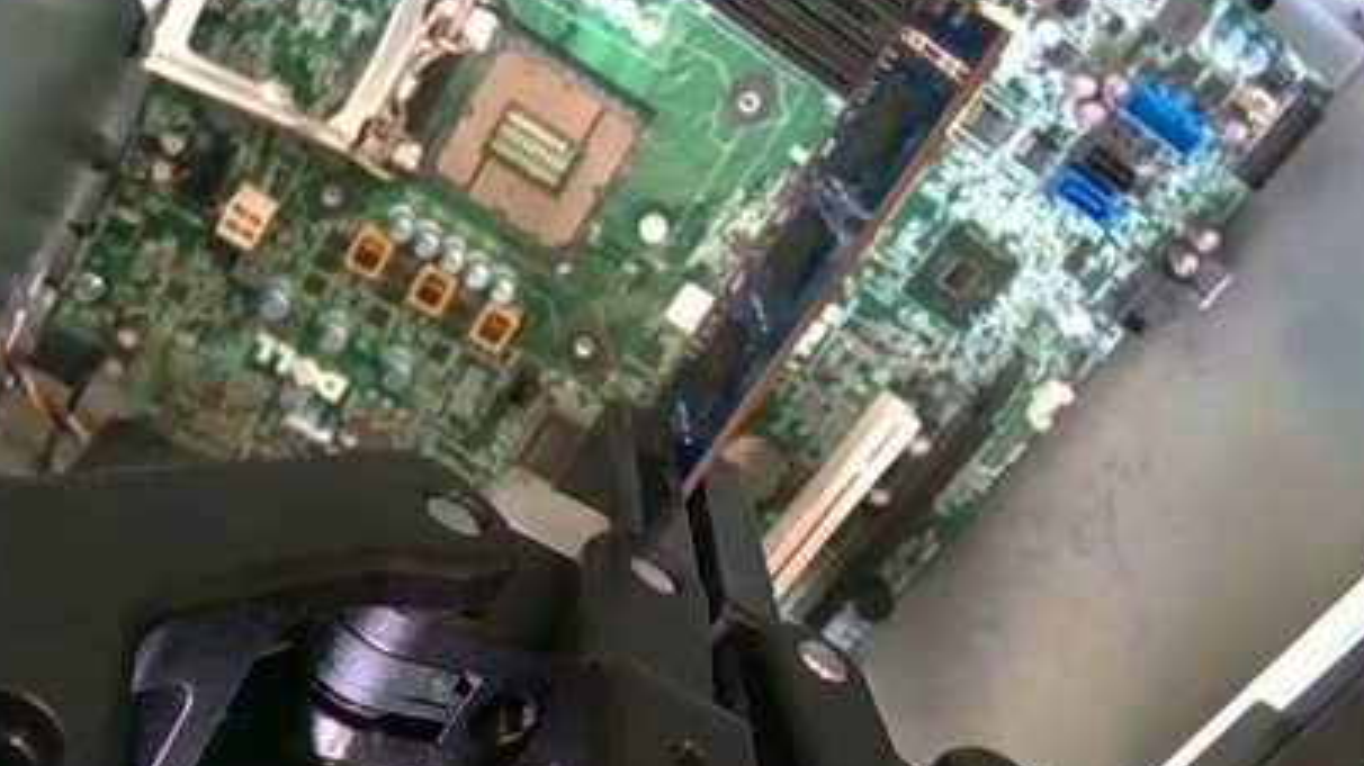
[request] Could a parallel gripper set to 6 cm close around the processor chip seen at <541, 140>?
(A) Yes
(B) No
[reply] (A)
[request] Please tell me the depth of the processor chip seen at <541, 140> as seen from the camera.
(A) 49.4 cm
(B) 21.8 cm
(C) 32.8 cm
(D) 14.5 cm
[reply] (C)
